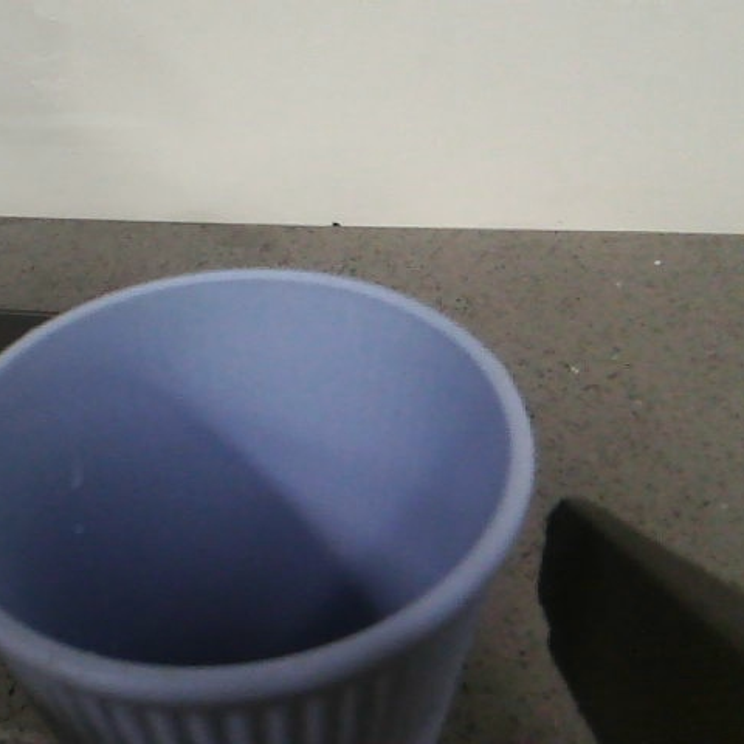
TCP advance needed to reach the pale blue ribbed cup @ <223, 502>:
0.030m
